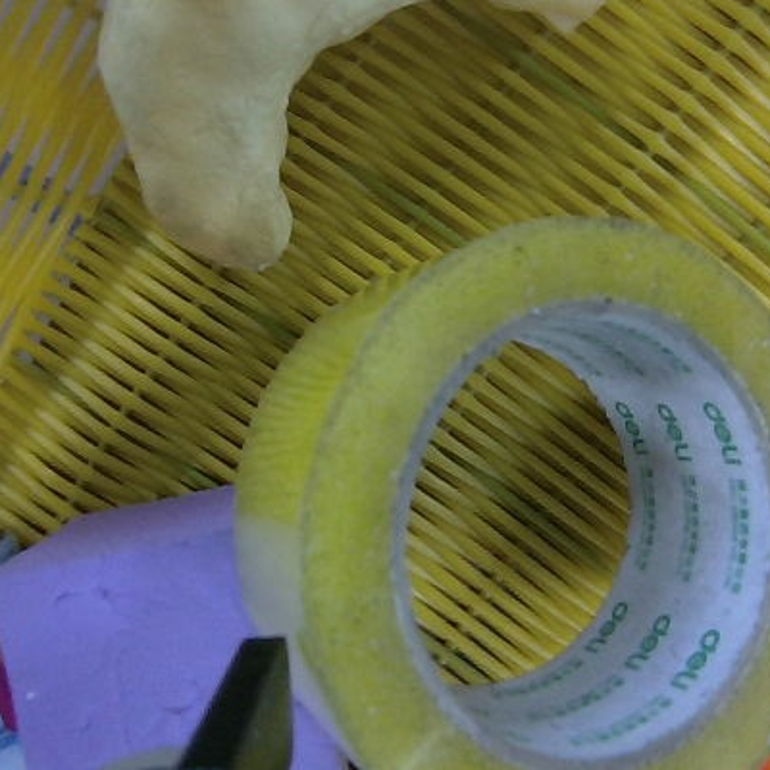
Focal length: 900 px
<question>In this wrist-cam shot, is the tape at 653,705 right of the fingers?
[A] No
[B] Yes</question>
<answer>[B]</answer>
